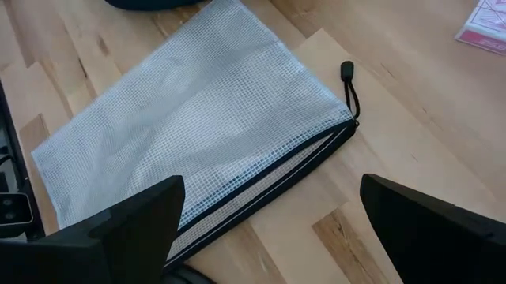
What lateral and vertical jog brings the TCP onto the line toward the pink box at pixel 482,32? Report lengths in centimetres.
Move the gripper 18.2 centimeters to the right and 6.7 centimeters up.

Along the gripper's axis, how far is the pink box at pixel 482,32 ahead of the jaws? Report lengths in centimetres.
13.5 centimeters or so.

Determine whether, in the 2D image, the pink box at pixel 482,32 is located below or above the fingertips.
The pink box at pixel 482,32 appears above the fingertips in the 2D image.

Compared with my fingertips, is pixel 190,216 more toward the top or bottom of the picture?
Pixel 190,216 is closer to the bottom edge than the fingertips.

